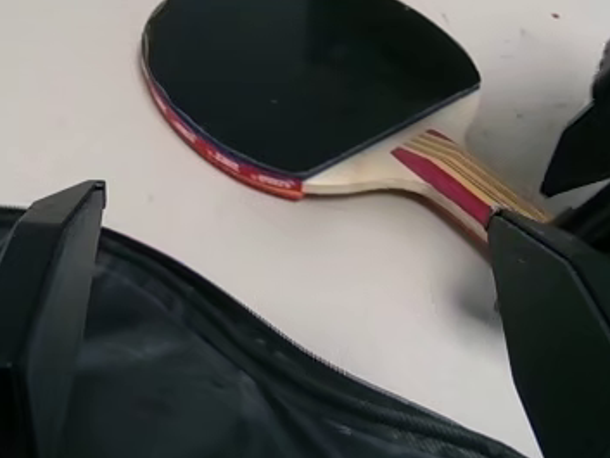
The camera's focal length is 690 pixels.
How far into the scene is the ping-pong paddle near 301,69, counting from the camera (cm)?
About 31.7 cm from the camera.
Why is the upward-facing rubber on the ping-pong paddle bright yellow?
The rubber facing up is black, not bright yellow.
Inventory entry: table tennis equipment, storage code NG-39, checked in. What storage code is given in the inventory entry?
NG-39
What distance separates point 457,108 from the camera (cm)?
I'd say 32.0 cm.
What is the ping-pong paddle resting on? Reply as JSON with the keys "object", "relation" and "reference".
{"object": "ping-pong paddle", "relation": "on", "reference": "pale surface"}
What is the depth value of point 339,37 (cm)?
33.9 cm or so.
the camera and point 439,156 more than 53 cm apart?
no
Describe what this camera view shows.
A ping-pong paddle with a striped wooden handle lies on a pale surface. A dark fabric item with a zipper along its edge fills the lower left, and black gripper fingers show at the left and right sides.
